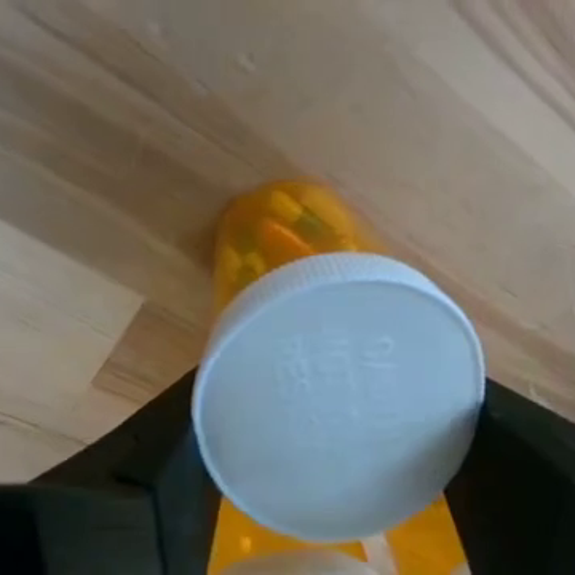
Planning a pinch grasp: is the white cap at column 341, row 384 narrower than the 7 centimeters finger gap? Reply YES or NO. Answer: YES
